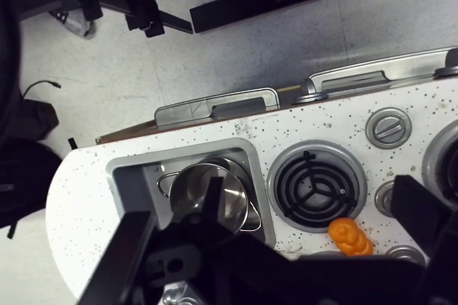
the burner @ x=316, y=181 physical width: 13 cm
less depth (the burner @ x=316, y=181 vs the grey sink basin): The burner
the grey sink basin @ x=135, y=172 → the burner @ x=316, y=181 length: 32 cm
